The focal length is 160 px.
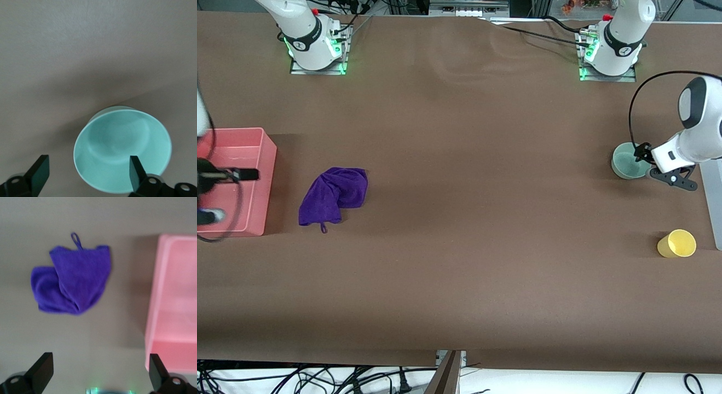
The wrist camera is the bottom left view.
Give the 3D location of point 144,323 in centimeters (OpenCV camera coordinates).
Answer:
(12.8, 7.8, 44.6)

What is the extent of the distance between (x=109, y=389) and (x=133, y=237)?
56.1 centimetres

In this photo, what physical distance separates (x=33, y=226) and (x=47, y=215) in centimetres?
4.0

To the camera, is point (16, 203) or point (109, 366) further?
point (109, 366)

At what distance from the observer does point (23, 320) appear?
19.40 inches

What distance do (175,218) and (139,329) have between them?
0.29m

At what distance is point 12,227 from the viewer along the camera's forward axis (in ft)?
1.20

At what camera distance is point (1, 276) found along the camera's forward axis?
43.0cm

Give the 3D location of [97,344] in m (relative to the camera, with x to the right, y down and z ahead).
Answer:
(-0.002, 0.150, 0.506)

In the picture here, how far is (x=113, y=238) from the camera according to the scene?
1.145 ft

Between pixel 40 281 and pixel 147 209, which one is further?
pixel 40 281

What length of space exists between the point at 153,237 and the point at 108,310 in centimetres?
21.4

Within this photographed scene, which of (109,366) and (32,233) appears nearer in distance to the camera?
(32,233)

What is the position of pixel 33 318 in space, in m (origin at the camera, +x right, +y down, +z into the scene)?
(-0.186, 0.067, 0.486)

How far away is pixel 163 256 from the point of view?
27.1 cm

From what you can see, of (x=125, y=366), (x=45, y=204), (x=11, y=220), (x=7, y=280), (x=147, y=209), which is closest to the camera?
(x=147, y=209)

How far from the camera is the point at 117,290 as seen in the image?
41.0 centimetres

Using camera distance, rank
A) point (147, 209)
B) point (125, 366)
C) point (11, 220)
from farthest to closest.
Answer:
point (125, 366)
point (11, 220)
point (147, 209)

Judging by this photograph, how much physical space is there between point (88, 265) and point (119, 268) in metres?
0.07

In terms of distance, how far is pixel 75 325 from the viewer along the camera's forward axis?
479mm

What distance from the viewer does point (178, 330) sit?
17.29 inches

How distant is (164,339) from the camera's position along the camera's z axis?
46.2 cm

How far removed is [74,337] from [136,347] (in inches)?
7.53
